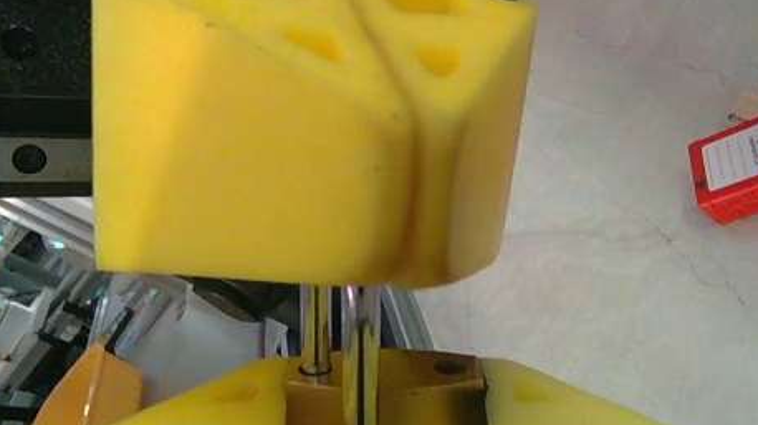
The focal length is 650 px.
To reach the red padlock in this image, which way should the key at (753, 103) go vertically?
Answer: Down
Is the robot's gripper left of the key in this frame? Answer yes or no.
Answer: Yes
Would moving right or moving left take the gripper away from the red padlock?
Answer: Left
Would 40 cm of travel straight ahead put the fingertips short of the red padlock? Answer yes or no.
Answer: No
